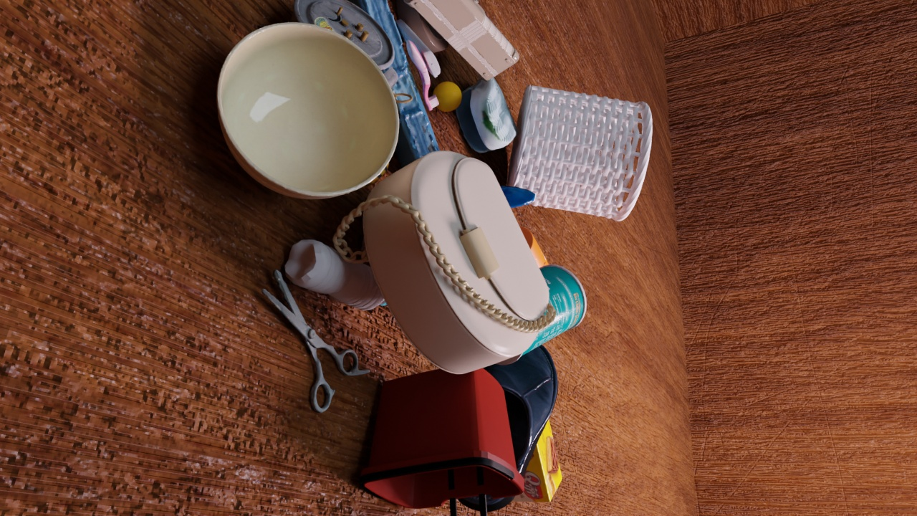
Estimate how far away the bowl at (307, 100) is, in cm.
56.5
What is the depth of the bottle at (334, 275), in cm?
63.8
